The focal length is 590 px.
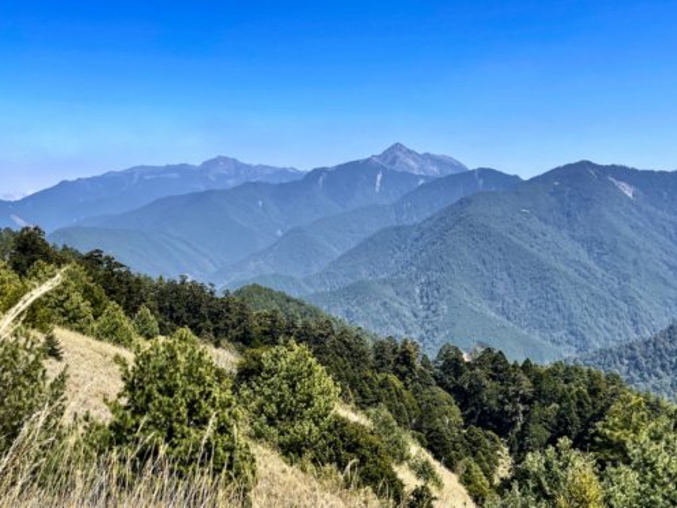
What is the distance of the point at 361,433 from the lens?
28.4 metres

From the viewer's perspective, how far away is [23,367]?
285 inches

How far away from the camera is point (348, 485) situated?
20.3ft

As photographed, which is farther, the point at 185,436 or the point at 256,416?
the point at 256,416

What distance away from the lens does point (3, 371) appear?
7028 mm

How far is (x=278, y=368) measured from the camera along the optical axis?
32310 millimetres

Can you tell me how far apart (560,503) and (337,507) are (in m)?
26.3

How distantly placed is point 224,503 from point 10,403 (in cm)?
360

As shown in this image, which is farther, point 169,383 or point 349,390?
point 349,390

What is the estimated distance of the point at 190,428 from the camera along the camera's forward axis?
1234 centimetres

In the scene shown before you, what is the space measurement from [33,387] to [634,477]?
2891 cm

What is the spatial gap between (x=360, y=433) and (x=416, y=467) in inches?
859

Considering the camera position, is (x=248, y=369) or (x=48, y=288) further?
(x=248, y=369)

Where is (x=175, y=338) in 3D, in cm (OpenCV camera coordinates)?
(-384, 198, 1365)

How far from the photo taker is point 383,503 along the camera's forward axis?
568 cm

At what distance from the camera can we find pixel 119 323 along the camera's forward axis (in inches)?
1616

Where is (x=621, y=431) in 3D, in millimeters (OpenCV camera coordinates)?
(24206, 15164, 51101)

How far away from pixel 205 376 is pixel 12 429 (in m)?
6.76

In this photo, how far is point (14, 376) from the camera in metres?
7.11

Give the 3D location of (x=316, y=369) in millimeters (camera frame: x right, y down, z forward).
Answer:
(-1216, 6391, 32351)

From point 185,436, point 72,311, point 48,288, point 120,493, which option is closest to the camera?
point 48,288

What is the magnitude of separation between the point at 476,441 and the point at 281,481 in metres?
67.6

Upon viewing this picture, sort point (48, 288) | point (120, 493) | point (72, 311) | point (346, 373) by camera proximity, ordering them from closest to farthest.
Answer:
point (48, 288)
point (120, 493)
point (72, 311)
point (346, 373)
